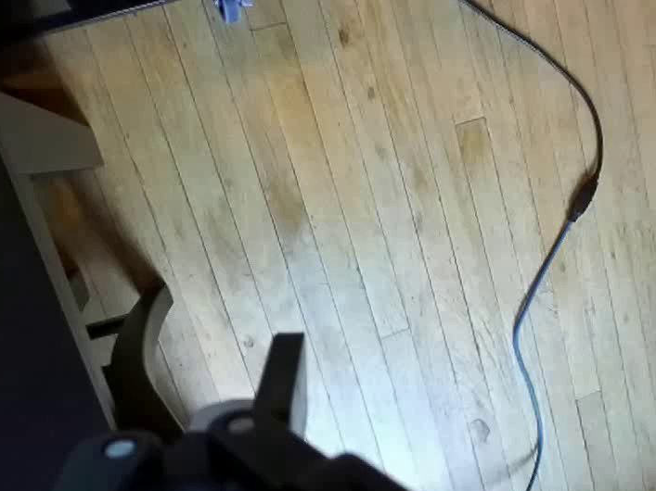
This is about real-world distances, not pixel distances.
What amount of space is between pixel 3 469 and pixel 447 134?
1.055 m

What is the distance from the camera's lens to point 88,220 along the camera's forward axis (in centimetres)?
122.0

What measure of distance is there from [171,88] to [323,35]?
289 millimetres

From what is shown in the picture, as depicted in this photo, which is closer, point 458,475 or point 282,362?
point 282,362

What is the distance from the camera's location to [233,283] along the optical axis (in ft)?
4.214

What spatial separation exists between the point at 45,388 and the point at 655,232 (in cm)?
136.4

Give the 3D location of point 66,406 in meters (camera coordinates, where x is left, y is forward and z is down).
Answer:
(0.174, 0.459, 0.108)

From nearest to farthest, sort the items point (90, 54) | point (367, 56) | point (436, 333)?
point (90, 54) → point (367, 56) → point (436, 333)

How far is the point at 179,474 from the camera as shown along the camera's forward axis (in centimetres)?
11.0

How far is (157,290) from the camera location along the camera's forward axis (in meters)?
1.229

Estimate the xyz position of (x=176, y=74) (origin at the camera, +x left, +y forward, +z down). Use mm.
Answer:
(262, 1221, -298)

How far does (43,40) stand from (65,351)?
0.879 metres

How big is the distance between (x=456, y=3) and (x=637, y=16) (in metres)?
0.395

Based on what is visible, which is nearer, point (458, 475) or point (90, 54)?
point (90, 54)

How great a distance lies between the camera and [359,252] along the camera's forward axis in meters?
1.329

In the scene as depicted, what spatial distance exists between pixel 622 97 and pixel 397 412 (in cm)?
80.5

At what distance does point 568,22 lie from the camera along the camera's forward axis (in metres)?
1.355

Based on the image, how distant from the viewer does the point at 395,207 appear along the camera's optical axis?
1333mm

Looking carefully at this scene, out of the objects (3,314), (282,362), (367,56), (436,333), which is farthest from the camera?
(436,333)

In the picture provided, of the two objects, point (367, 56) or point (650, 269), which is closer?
point (367, 56)

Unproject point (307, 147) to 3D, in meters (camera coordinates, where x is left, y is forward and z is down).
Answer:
(0.037, 1.283, -0.182)

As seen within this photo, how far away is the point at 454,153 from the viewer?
1.343 meters

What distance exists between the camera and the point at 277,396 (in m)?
0.126
